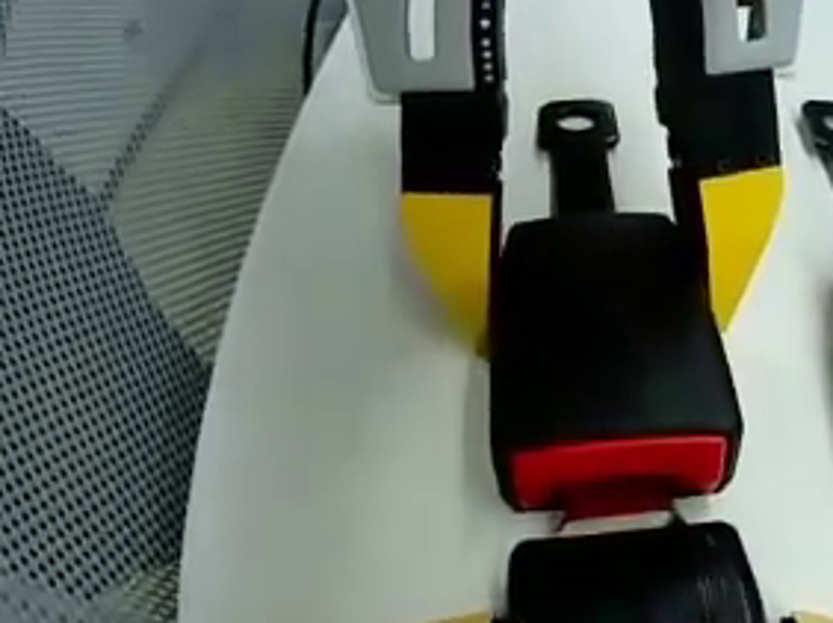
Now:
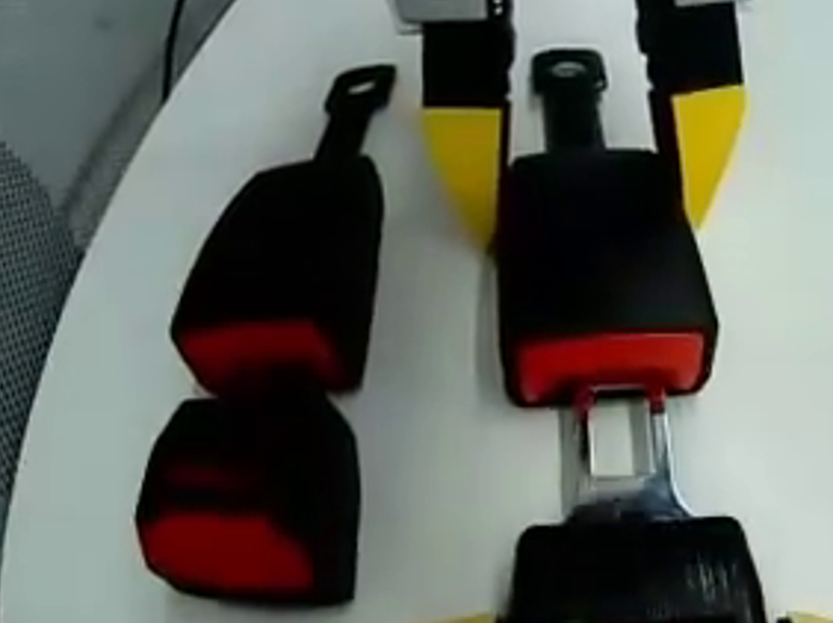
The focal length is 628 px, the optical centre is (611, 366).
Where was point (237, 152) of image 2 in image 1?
hidden
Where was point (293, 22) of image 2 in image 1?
hidden
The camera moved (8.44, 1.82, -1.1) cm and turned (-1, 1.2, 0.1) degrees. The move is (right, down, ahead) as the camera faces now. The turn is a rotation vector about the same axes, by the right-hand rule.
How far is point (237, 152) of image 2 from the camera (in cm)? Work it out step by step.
Match in image 1: hidden, so can't triangulate
Depth by eye: about 21.5 cm
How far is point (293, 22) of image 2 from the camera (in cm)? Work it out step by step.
Match in image 1: hidden, so can't triangulate
Depth by eye: about 27.3 cm
